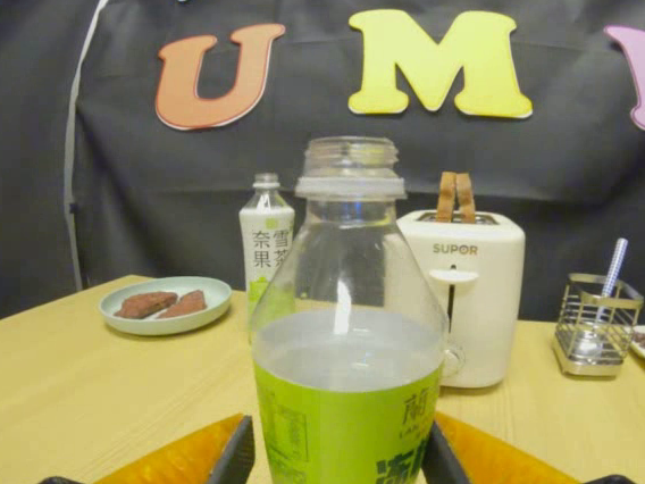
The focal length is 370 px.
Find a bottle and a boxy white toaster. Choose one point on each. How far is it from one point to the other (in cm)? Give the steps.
Bottle: pixel (346, 320), depth: about 10.9 cm
Boxy white toaster: pixel (468, 252), depth: about 28.7 cm
Difference across the image: about 11.0 cm
Depth difference = 28.7 - 10.9 = 17.8 cm
Distance = sqrt(difference across the image^2 + depth difference^2) = sqrt(11.0^2 + 17.8^2) = 20.9 cm
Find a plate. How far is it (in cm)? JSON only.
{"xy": [216, 289], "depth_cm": 58.1}
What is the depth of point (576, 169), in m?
0.496
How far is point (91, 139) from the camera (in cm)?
70.8
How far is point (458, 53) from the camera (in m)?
0.519
